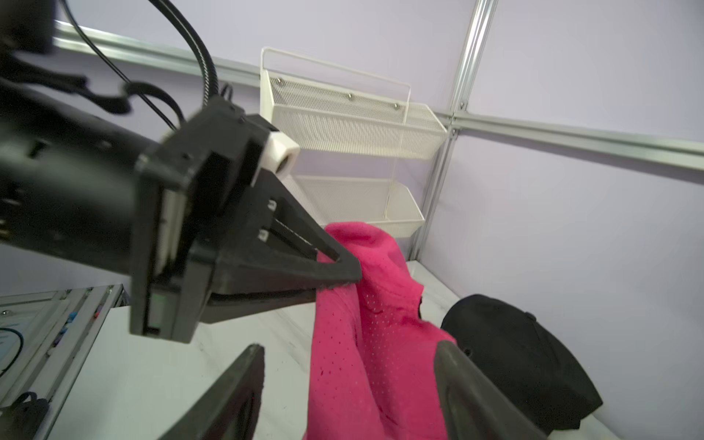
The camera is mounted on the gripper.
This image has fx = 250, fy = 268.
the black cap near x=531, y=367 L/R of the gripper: Right
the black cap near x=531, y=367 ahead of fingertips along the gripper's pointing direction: 15.4 centimetres
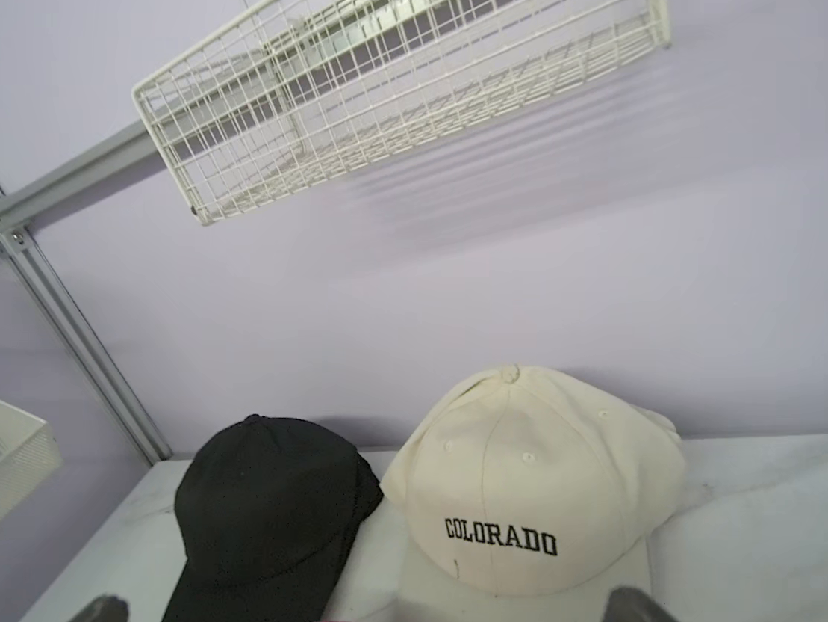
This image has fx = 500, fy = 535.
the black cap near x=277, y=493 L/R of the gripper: Left
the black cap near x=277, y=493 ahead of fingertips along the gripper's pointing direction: 26.8 centimetres
